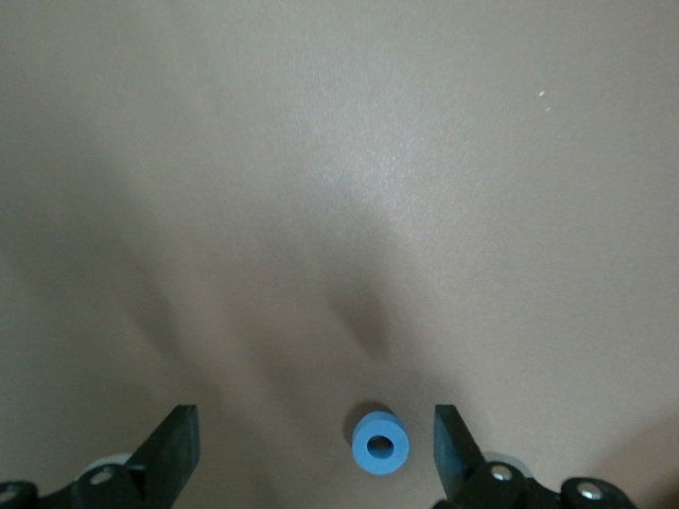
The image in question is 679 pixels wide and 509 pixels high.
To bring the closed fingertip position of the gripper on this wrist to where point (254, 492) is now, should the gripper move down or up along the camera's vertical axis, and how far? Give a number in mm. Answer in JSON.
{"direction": "down", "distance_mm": 44}

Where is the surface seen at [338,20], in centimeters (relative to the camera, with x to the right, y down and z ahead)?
(-0.2, -9.9, 17.0)

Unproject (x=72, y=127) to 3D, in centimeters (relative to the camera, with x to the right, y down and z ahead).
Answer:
(-11.5, -5.6, 17.4)

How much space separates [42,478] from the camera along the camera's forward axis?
0.612 feet

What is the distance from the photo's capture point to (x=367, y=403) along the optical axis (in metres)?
0.182

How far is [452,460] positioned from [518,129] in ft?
0.432

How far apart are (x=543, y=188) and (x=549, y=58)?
53 mm

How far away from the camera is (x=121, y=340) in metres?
0.181

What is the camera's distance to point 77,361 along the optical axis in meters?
0.182

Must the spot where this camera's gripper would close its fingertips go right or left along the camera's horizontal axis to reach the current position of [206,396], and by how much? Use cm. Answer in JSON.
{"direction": "left", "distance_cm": 5.1}

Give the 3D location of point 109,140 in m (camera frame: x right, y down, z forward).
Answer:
(-0.099, -0.051, 0.174)

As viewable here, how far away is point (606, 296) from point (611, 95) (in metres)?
0.085

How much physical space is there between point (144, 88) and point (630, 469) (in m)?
0.270

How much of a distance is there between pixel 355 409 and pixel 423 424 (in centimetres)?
3.1

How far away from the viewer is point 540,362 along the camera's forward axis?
7.07 inches

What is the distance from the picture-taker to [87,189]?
0.176 meters

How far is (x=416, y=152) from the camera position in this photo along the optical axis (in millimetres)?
173

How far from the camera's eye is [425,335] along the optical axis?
17.9cm

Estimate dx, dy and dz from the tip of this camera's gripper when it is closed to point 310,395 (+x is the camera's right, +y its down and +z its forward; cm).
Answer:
(-0.4, -0.2, 1.8)

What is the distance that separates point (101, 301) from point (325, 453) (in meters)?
0.120

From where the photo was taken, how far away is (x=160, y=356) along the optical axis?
0.595ft

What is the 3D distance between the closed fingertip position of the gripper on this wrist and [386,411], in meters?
0.035
